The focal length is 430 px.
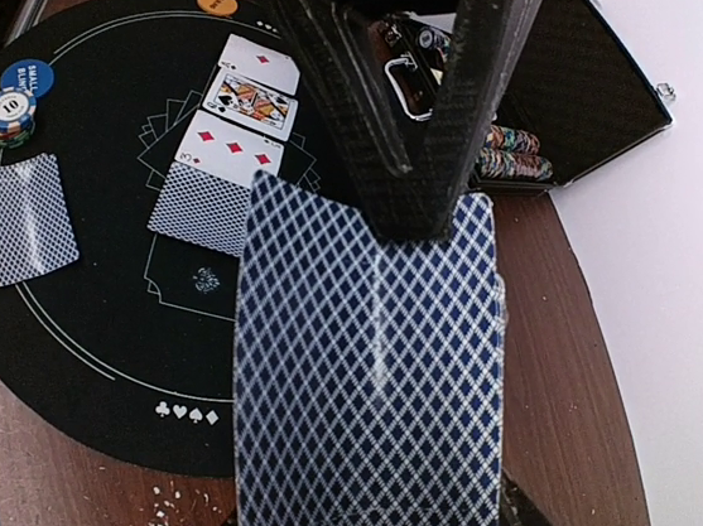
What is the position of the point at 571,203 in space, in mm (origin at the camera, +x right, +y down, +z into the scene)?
(343, -93, 606)

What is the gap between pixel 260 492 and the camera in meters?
0.07

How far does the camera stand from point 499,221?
1.682 ft

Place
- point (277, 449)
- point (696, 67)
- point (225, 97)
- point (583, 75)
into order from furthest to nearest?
point (583, 75)
point (696, 67)
point (225, 97)
point (277, 449)

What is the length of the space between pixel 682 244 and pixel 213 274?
574 millimetres

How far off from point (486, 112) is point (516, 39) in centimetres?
2.1

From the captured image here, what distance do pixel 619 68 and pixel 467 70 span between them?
0.61m

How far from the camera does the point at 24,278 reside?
0.713ft

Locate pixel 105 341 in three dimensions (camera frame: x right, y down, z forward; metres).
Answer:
(-0.154, 0.049, 0.235)

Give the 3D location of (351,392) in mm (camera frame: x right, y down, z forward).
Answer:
(0, 25, 79)

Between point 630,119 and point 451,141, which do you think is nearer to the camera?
point 451,141

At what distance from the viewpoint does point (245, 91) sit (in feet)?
1.22

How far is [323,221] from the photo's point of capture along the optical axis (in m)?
0.09

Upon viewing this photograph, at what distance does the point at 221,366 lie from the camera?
270 mm

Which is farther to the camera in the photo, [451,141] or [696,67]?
[696,67]

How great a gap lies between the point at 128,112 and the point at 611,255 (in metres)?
0.63

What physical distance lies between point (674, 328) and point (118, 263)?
0.64m

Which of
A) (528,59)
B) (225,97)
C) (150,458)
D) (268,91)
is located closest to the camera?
(150,458)

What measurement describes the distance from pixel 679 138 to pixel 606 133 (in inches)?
4.41

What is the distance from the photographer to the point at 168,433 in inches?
9.19

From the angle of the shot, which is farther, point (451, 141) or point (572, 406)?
point (572, 406)

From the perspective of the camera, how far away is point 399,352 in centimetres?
8.3

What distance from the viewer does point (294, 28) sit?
0.261 feet
